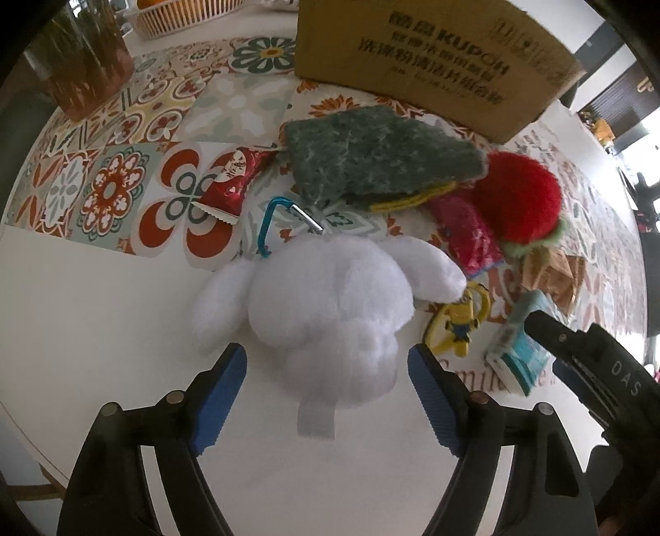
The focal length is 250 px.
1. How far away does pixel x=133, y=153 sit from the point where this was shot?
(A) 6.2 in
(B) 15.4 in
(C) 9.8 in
(A) 6.2 in
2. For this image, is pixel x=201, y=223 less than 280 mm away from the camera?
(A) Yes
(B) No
(A) Yes
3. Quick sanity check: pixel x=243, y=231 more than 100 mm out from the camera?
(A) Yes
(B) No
(A) Yes
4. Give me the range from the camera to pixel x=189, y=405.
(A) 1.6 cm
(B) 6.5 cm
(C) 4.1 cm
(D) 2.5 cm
(B) 6.5 cm
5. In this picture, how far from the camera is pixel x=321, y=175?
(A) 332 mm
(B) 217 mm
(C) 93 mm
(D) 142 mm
(D) 142 mm
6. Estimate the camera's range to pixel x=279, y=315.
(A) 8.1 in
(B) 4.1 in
(B) 4.1 in
